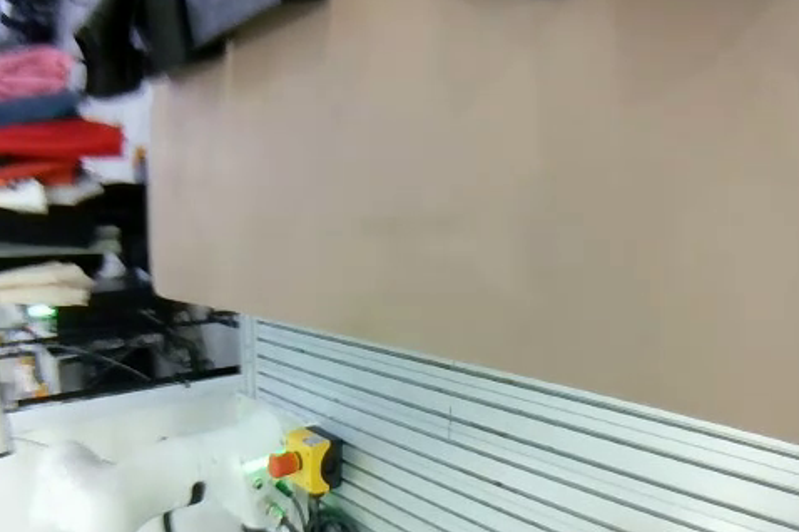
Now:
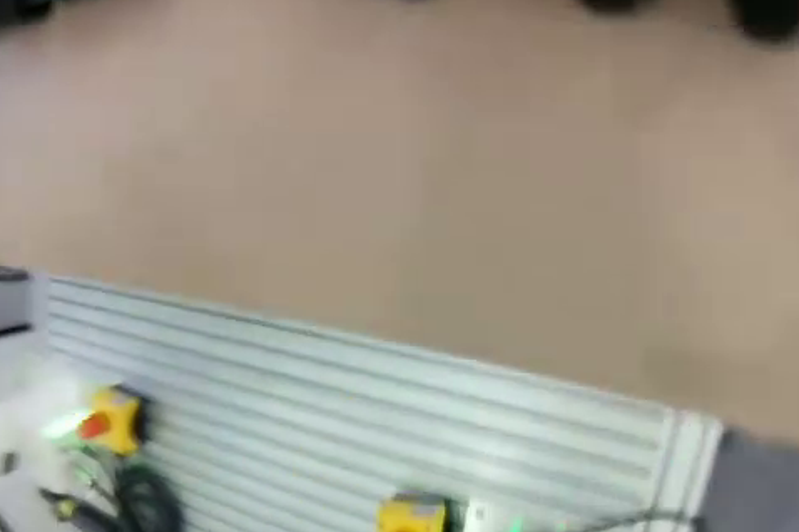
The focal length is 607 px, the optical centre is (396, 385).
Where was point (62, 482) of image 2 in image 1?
[257, 518]
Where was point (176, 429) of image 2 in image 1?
[371, 473]
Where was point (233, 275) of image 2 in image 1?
[404, 310]
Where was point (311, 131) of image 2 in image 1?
[471, 150]
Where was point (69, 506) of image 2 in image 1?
out of view
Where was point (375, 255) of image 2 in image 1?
[543, 282]
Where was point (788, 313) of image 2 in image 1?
out of view
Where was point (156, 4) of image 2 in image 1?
[317, 39]
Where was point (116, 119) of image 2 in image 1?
[291, 156]
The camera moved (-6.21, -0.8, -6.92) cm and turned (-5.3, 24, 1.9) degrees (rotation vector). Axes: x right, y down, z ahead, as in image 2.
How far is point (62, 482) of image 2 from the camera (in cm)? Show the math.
In image 1: (257, 518)
Lens distortion: too large to triangulate
Depth by eye ≈ 89.7 cm
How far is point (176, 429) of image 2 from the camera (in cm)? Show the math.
In image 1: (371, 473)
Lens distortion: too large to triangulate
Depth by eye ≈ 85.5 cm
